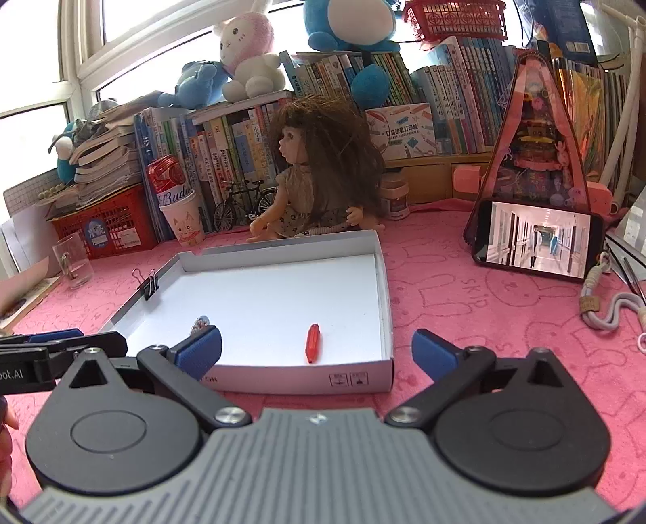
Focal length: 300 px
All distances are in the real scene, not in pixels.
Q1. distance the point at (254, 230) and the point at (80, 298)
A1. Close to 370 millimeters.

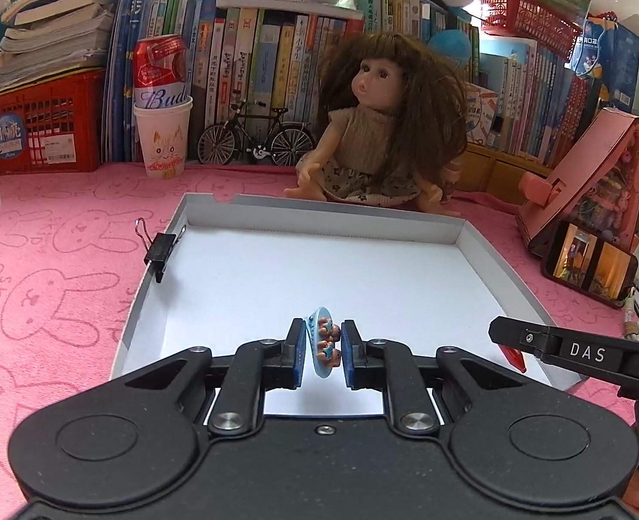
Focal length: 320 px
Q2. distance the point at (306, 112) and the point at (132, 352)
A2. Close to 399 millimeters.

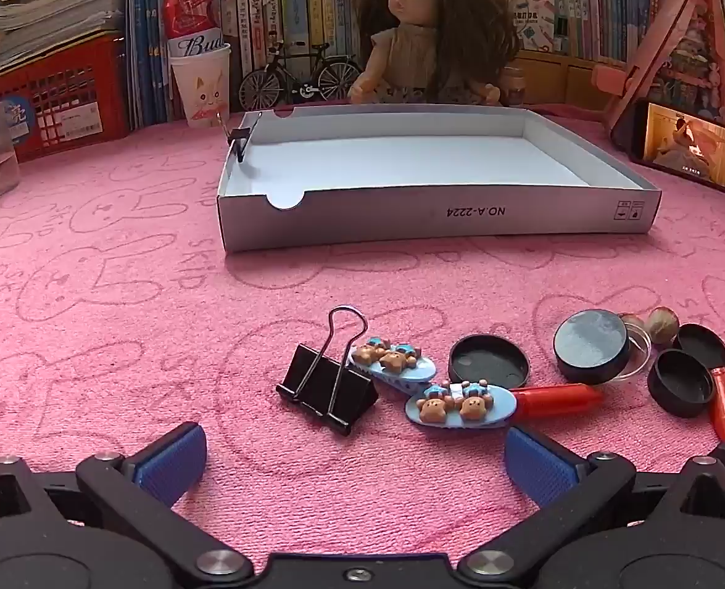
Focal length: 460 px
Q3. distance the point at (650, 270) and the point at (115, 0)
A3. Close to 635 millimeters.

